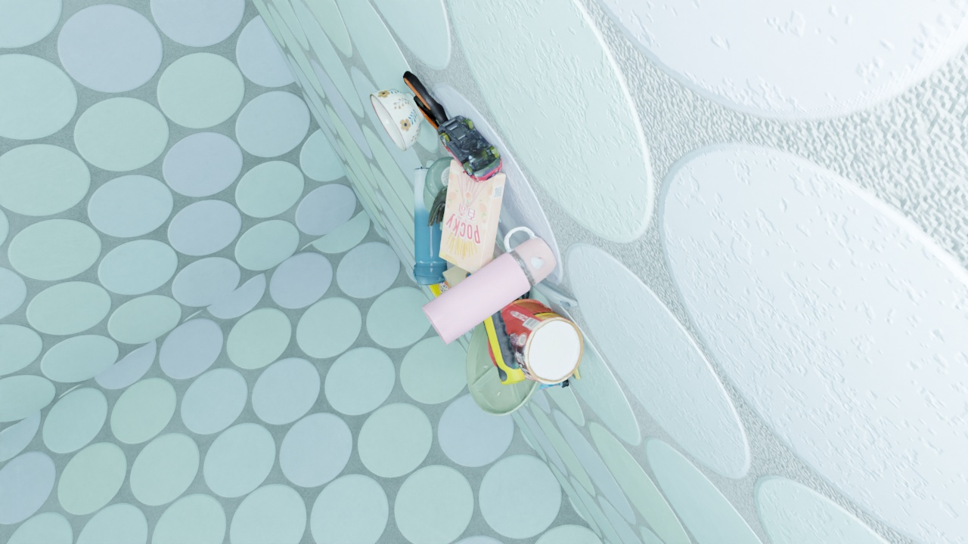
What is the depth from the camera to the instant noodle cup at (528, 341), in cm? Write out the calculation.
Edge pixels: (487, 340), (583, 340)
True span across the view: about 15.7 cm
Span in the image = 583 - 487 = 96 px
Focal length: about 690 px
Distance from the camera = focal length * true span / span in the image = 690 * 15.7 / 96 = 112.8 cm
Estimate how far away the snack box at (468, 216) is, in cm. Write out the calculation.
Edge pixels: (455, 159), (474, 272)
True span across the view: about 16.7 cm
Span in the image = sqrt((474 - 455)^2 + (272 - 159)^2) = 115 px
Distance from the camera = focal length * true span / span in the image = 690 * 16.7 / 115 = 100.2 cm
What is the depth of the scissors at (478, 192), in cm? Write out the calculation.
Edge pixels: (451, 161), (451, 225)
True span across the view: about 10.0 cm
Span in the image = 225 - 161 = 64 px
Distance from the camera = focal length * true span / span in the image = 690 * 10.0 / 64 = 107.8 cm
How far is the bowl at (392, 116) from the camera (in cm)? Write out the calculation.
Edge pixels: (377, 91), (410, 147)
True span across the view: about 11.4 cm
Span in the image = sqrt((410 - 377)^2 + (147 - 91)^2) = 65 px
Distance from the camera = focal length * true span / span in the image = 690 * 11.4 / 65 = 121.0 cm
